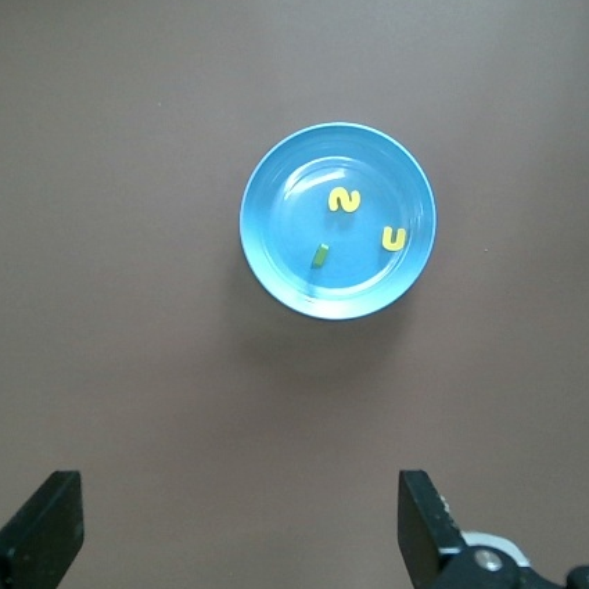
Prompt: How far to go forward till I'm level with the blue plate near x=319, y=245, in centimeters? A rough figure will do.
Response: Still 40 cm.

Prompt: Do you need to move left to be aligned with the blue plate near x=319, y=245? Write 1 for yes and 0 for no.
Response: 0

